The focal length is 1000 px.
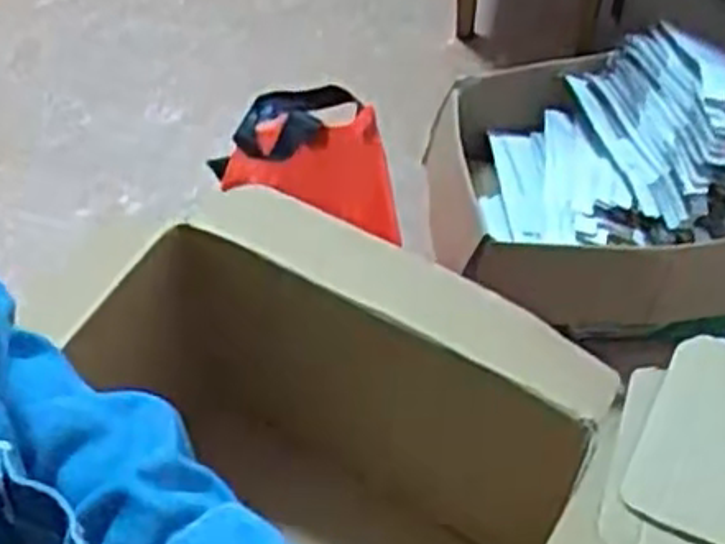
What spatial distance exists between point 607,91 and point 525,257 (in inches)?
12.46

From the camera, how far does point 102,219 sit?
4.376ft

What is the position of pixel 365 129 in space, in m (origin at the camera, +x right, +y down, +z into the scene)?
(0.004, -0.145, 1.030)

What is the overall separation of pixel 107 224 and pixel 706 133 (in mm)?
755

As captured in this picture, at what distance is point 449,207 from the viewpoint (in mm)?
1365

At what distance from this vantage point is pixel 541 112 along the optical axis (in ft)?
4.435

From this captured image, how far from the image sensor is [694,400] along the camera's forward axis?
1.739 ft

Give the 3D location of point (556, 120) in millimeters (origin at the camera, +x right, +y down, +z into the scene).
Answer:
(262, -204, 1360)

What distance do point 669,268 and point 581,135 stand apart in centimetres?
26.9

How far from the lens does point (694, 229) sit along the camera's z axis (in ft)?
3.984

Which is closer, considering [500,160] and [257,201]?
[257,201]

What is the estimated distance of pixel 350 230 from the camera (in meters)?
0.997

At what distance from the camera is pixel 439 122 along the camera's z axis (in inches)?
51.39

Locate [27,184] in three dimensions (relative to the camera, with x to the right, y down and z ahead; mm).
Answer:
(-465, -120, 1425)

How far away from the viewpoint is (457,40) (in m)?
1.565

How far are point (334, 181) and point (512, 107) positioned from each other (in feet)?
1.205

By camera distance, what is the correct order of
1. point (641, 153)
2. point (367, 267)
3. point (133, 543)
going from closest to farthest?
point (133, 543) < point (367, 267) < point (641, 153)

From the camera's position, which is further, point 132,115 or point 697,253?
point 132,115

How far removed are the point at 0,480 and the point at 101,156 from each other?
4.094 feet

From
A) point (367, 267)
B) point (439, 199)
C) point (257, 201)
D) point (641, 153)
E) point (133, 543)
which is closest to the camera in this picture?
point (133, 543)

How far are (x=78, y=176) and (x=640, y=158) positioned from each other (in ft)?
2.499

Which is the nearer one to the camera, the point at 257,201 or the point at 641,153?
the point at 257,201

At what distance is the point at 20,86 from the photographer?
4.961ft
